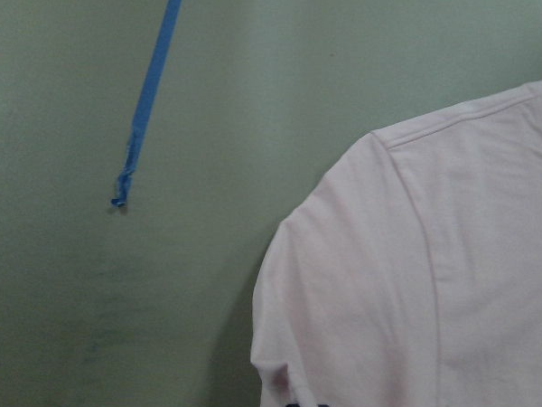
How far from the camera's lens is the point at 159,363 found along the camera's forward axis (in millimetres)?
212

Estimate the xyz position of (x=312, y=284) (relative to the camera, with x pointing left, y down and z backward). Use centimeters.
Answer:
(-2.3, 4.5, -23.3)

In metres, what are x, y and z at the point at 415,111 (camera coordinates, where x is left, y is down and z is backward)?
(-0.101, -0.064, -0.291)

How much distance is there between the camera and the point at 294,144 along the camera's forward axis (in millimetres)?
272

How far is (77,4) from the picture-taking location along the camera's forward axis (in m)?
0.31

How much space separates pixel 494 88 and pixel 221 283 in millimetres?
242

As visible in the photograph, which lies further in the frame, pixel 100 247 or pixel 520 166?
pixel 520 166

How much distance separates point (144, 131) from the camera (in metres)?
0.27

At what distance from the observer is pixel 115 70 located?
286mm

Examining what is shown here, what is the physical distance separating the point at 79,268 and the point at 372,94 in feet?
0.71

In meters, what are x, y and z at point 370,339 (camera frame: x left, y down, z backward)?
(-0.053, 0.073, -0.224)

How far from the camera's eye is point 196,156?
263 mm

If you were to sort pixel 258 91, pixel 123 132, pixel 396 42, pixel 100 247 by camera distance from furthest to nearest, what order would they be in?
pixel 396 42, pixel 258 91, pixel 123 132, pixel 100 247

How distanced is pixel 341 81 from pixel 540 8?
0.20 metres

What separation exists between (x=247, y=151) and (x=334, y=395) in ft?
0.49

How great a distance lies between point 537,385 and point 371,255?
0.357 ft

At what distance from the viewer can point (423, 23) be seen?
1.075 feet

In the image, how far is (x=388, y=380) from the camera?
21.6 cm

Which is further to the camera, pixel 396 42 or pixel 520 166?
pixel 396 42

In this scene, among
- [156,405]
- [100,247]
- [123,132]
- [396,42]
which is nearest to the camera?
[156,405]

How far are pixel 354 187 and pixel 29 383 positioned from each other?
20.3 cm

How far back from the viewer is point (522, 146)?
0.936 ft

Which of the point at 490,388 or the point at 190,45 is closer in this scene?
the point at 490,388
